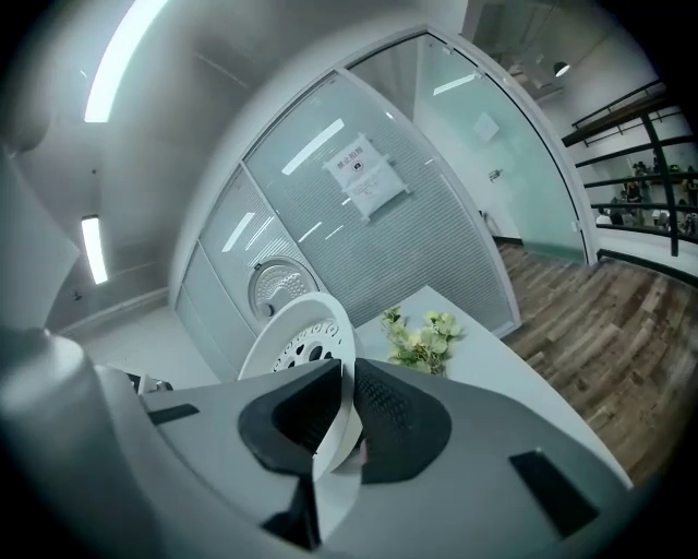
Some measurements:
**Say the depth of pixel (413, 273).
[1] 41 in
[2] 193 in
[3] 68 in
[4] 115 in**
[1]

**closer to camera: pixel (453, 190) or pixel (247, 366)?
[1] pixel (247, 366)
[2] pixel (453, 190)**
[1]

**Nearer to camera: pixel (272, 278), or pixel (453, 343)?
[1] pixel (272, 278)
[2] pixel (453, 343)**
[2]

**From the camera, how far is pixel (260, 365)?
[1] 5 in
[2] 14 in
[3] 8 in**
[3]

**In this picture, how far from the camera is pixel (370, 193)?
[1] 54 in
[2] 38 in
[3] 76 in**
[2]

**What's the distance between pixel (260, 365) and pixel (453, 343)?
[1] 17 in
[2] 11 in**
[1]

